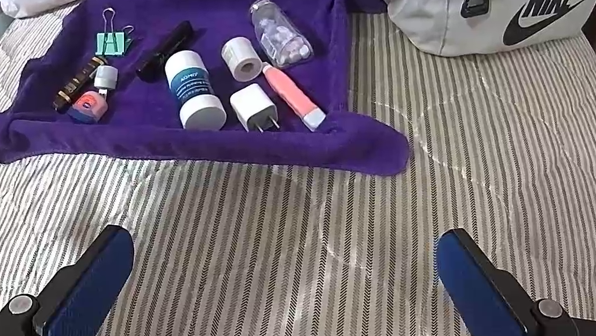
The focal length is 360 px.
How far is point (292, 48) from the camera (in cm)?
32.1
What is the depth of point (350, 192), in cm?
25.8
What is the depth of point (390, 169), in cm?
25.9
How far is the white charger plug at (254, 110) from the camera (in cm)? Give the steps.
Physical size ~ 2.9 cm
Opposite edges: (239, 119), (271, 101)
Size in pixels = sqrt((271 - 239)**2 + (119 - 101)**2) = 37 px
Distance from the camera = focal length * physical size / size in pixels = 360 * 2.9 / 37 = 28.2 cm
